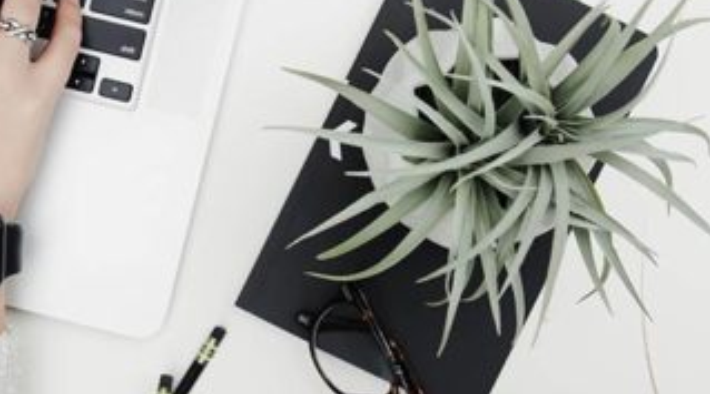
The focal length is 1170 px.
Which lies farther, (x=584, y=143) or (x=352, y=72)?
(x=352, y=72)

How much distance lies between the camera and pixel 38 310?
27.3 inches

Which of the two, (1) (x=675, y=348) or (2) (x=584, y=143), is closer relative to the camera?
(2) (x=584, y=143)

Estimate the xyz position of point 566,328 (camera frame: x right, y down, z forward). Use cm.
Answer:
(13, 8, 75)

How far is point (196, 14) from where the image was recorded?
2.26ft

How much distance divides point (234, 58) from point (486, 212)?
0.22 metres

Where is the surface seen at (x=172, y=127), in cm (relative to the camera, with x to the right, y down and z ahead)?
(-11, -4, 69)

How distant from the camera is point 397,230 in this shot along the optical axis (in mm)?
723

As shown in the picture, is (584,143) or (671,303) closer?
(584,143)

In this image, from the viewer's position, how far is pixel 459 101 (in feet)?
1.79

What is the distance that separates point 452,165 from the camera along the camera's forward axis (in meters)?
0.52

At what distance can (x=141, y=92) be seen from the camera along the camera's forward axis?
0.68m

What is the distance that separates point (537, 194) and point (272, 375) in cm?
26

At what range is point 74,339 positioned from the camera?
0.71 metres

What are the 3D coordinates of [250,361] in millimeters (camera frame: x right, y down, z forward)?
(-65, 102, 725)

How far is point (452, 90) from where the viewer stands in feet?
1.90

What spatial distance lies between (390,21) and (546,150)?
218 mm

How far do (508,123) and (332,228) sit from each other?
0.63 ft

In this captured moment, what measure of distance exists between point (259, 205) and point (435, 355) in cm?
14

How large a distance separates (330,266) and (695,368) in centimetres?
24

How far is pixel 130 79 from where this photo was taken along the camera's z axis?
68cm
